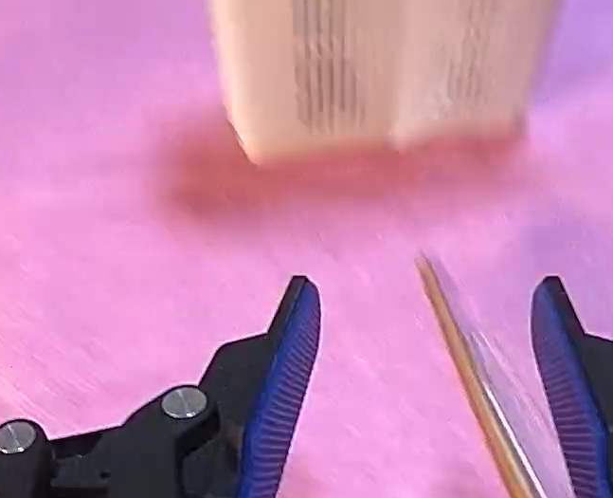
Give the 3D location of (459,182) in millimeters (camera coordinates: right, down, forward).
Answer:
(65, -28, 242)

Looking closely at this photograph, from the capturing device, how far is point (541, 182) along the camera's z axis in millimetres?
239

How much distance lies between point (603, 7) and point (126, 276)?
13.06 inches

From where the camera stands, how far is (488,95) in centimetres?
23.6

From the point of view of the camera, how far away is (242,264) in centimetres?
22.4

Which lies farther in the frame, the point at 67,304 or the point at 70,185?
the point at 70,185

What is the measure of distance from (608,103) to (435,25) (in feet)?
0.420

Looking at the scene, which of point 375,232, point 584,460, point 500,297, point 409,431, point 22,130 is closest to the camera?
point 584,460

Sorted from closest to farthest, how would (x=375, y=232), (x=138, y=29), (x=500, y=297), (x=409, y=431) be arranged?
1. (x=409, y=431)
2. (x=500, y=297)
3. (x=375, y=232)
4. (x=138, y=29)

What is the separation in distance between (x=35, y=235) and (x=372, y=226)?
145mm

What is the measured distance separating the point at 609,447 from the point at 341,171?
0.193 metres

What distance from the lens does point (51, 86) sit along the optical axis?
0.298 metres

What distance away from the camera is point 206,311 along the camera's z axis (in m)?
0.213

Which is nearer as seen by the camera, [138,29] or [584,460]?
[584,460]

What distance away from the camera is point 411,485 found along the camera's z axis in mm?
170

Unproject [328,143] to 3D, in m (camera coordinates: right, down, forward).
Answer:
(0.009, -0.045, 0.250)

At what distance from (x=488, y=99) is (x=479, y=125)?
1.7 cm

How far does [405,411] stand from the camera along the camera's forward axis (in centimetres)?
18.5

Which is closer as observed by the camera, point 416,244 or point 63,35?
point 416,244

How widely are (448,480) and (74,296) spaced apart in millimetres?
151

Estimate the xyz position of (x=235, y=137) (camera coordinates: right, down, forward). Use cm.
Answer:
(-3.4, -5.1, 26.6)

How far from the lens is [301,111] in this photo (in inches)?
9.16

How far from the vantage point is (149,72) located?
0.300 metres
